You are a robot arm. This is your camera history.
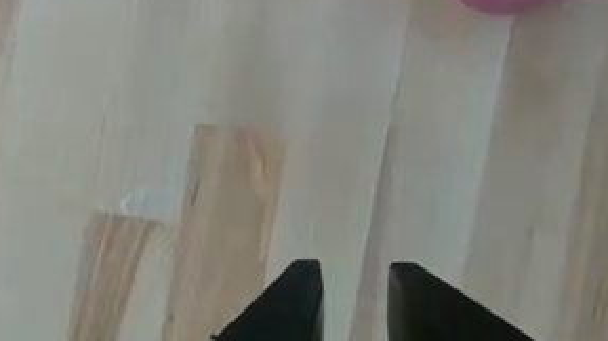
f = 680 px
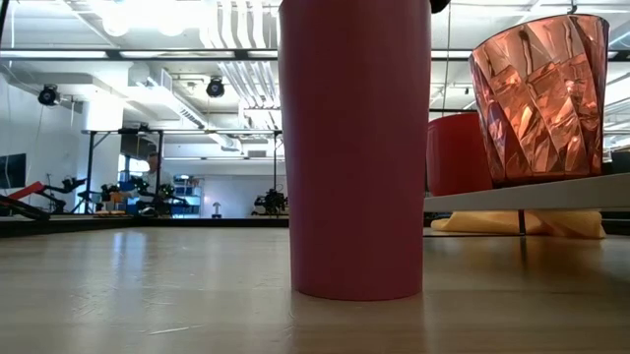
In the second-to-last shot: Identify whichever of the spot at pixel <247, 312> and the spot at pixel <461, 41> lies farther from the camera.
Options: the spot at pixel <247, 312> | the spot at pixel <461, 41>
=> the spot at pixel <461, 41>
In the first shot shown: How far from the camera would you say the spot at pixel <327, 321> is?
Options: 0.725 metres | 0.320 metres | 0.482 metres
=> 0.320 metres
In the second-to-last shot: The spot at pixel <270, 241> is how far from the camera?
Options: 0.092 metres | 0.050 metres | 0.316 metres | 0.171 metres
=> 0.316 metres
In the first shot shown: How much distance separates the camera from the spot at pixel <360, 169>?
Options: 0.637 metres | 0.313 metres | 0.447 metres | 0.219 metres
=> 0.313 metres
